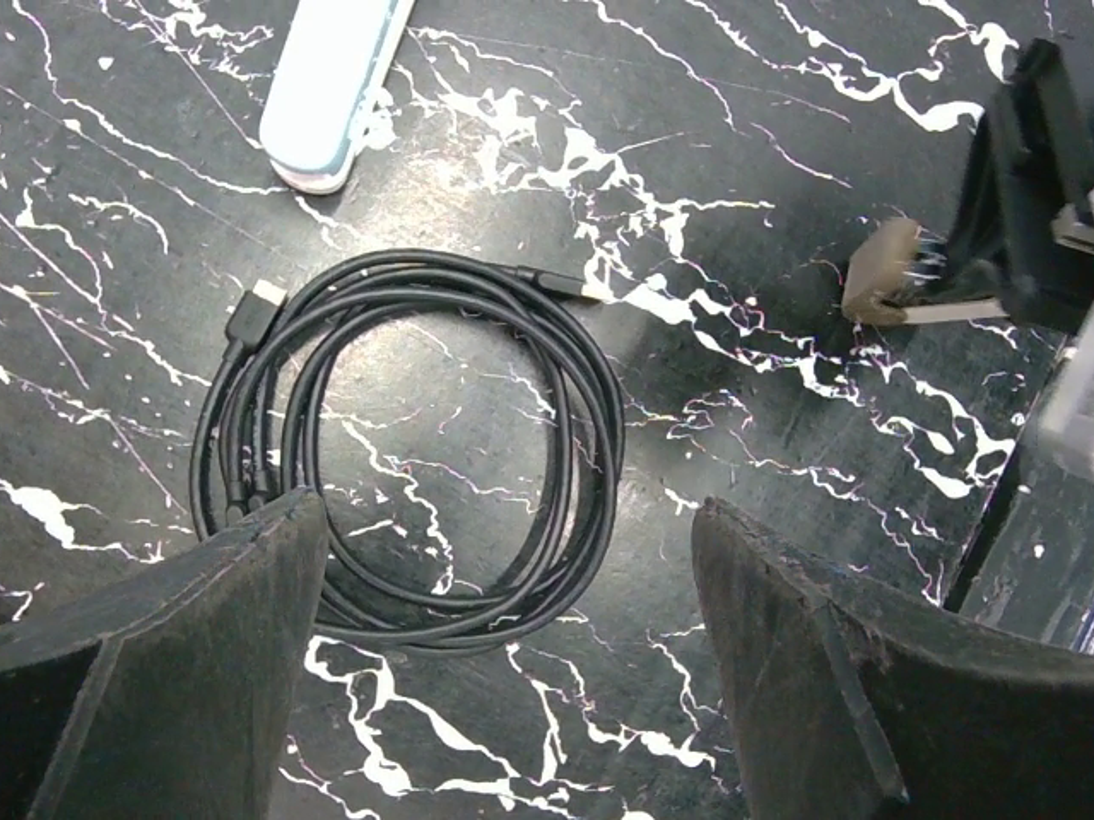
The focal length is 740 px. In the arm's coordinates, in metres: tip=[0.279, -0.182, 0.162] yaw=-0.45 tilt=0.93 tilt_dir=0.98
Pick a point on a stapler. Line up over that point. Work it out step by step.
Stapler: pixel (334, 77)
Spot straight below the gripper: (442, 476)
Gap right in the picture ≈ -0.042 m
Gap up in the picture ≈ 0.137 m
Picture right, in the arm's axes = (cos(yaw), sin(yaw)) = (cos(-0.45), sin(-0.45)) = (0.900, -0.435)
Picture up, in the arm's axes = (-sin(yaw), cos(yaw)) = (0.435, 0.900)
Move = gap right * picture right + gap up * picture up = -0.042 * (0.900, -0.435) + 0.137 * (0.435, 0.900) = (0.022, 0.142) m
New position = tip + move = (0.279, -0.182) + (0.022, 0.142) = (0.301, -0.040) m
Distance to move = sqrt(0.022^2 + 0.142^2) = 0.144 m
Lined up to begin with (within 0.02 m)? 0.144 >= 0.02, so no
